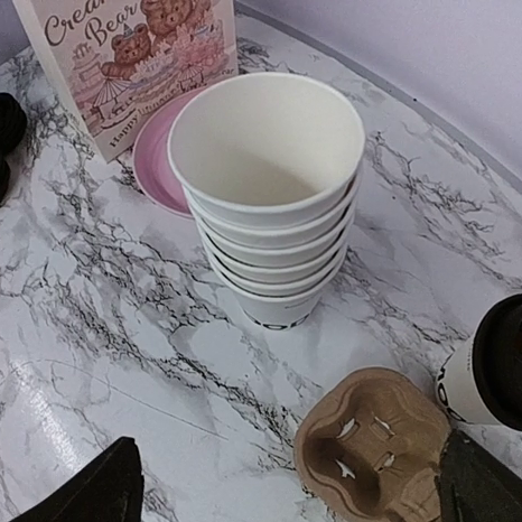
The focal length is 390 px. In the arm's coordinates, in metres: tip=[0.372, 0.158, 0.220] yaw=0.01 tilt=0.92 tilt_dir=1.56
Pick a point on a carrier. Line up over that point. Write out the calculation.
Carrier: at (381, 448)
Spot straight below the gripper: (283, 452)
Error right in the picture ~ 0.078 m
Error up in the picture ~ 0.000 m
Picture right, in the arm's axes = (cos(yaw), sin(yaw)) = (cos(0.01), sin(0.01)) = (1.000, 0.010)
Picture up, in the arm's axes = (-sin(yaw), cos(yaw)) = (-0.010, 1.000)
Move = error right * picture right + error up * picture up = 0.078 * (1.000, 0.010) + 0.000 * (-0.010, 1.000) = (0.078, 0.001) m
New position = tip + move = (0.372, 0.158) + (0.078, 0.001) = (0.450, 0.159) m
Length of the move = sqrt(0.078**2 + 0.001**2) = 0.078 m
Lined up already (within 0.02 m)? 0.078 >= 0.02, so no
